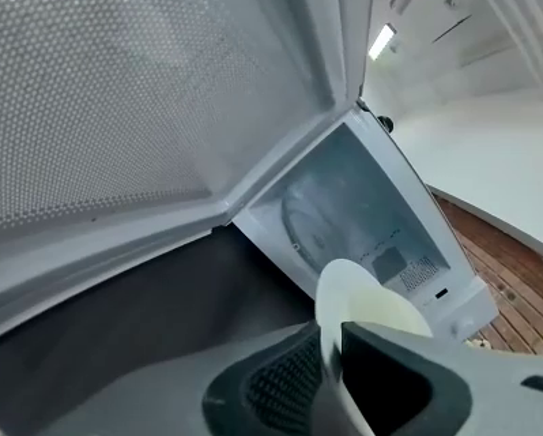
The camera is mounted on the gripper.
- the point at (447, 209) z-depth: 44.5 in.
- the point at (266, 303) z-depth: 10.4 in.
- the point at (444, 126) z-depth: 70.9 in.
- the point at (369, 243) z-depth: 20.3 in.
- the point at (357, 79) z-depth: 5.9 in.
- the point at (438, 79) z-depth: 84.6 in.
